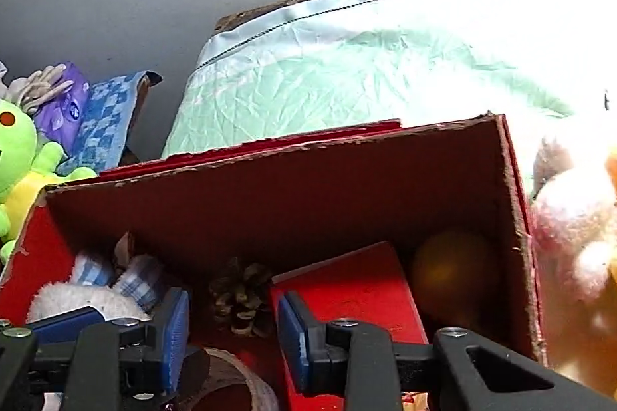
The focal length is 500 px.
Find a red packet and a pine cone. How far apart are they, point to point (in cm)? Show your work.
Red packet: pixel (358, 299), depth ≈ 27.1 cm
Pine cone: pixel (240, 294), depth ≈ 31.0 cm
Difference across the image ≈ 6.7 cm
Depth difference = 31.0 − 27.1 = 3.9 cm
Straight-line distance = √(difference across the image² + depth difference²) = √(6.7² + 3.9²) = 7.8 cm
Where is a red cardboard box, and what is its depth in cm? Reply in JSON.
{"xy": [288, 186], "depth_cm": 27.3}
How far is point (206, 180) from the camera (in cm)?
28.3
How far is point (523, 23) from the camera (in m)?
0.41
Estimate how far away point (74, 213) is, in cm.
33.9
